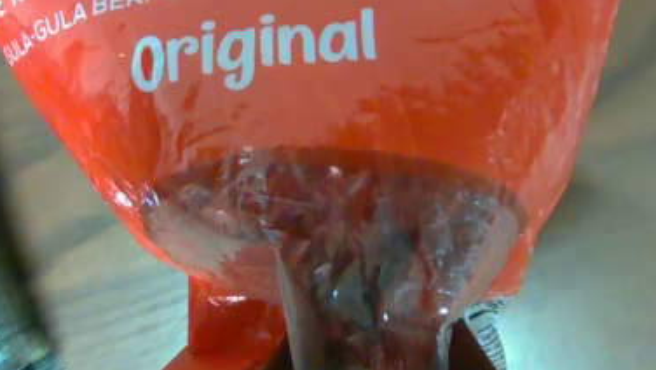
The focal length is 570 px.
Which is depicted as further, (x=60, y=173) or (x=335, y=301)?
(x=60, y=173)

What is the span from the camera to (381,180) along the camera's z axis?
0.071m

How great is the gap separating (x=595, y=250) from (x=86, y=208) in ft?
0.422

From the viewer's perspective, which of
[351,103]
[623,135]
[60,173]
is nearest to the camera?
[351,103]

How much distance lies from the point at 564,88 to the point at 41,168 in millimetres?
132

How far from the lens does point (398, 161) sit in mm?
71

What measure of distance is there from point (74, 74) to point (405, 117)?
4.7cm

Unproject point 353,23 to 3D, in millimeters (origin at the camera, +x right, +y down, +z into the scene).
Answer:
(3, -21, 72)

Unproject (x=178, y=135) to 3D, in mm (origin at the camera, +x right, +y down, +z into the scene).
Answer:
(-19, -7, 76)

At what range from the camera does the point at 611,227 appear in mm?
128

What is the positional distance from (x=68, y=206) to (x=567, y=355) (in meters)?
0.134

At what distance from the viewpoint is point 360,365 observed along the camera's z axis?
0.233ft

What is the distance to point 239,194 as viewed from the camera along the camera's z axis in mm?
73

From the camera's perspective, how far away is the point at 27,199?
0.156 metres

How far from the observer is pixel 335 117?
71mm

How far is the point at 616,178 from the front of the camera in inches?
4.88

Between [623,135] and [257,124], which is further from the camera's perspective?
[623,135]

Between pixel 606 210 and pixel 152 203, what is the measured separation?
10.0 centimetres

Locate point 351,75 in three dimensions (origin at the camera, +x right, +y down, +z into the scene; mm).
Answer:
(3, -14, 71)

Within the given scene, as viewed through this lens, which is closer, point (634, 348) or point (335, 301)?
point (335, 301)

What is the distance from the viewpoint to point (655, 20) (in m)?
0.112

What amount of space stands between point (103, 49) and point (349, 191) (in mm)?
39

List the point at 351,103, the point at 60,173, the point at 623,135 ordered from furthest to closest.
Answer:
1. the point at 60,173
2. the point at 623,135
3. the point at 351,103
